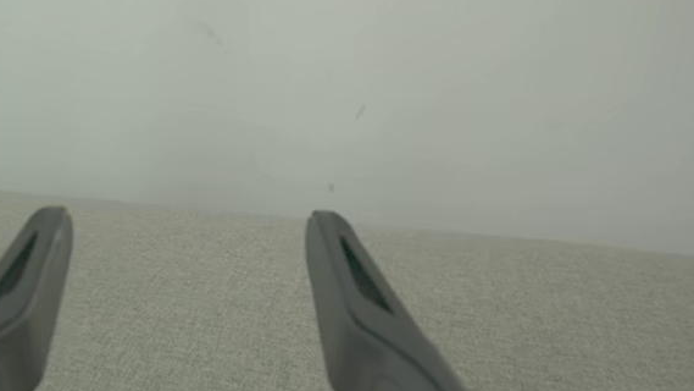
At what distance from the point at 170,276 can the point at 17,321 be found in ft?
0.851

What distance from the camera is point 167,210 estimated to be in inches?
16.82

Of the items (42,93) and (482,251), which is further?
(42,93)

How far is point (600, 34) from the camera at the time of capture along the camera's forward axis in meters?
0.617

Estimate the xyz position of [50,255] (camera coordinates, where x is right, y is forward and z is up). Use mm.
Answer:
(-53, 100, -11)

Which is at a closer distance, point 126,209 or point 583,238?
point 126,209

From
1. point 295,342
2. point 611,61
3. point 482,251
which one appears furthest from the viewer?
point 611,61

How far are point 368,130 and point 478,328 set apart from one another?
0.378m

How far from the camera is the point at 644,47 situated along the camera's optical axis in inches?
24.36

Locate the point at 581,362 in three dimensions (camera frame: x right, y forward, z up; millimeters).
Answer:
(102, 303, -75)

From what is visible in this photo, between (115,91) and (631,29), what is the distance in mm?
525

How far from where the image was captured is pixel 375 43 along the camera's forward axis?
2.080ft

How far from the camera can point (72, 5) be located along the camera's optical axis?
638 mm

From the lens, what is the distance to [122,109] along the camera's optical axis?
0.683 meters

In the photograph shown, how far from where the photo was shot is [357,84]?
0.651 meters

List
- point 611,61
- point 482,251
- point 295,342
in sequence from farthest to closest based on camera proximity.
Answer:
point 611,61, point 482,251, point 295,342

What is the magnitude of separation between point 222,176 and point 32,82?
0.872 feet

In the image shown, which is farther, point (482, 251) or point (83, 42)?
point (83, 42)

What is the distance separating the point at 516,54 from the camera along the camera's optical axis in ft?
2.062

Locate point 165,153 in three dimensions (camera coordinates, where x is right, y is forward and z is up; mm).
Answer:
(-217, 701, 52)

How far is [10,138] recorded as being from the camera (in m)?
0.712

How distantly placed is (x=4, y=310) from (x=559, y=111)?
24.51 inches

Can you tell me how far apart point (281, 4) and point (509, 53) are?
22.7cm
